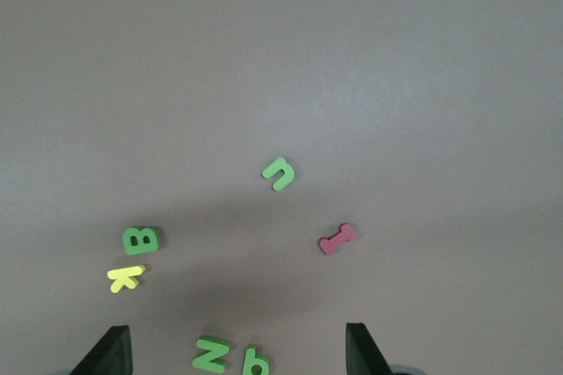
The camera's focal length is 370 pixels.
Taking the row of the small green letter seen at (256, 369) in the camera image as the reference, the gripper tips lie above it.
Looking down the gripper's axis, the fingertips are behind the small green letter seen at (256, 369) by 17 cm.
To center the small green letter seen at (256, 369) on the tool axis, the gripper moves 1 cm right and 13 cm down.
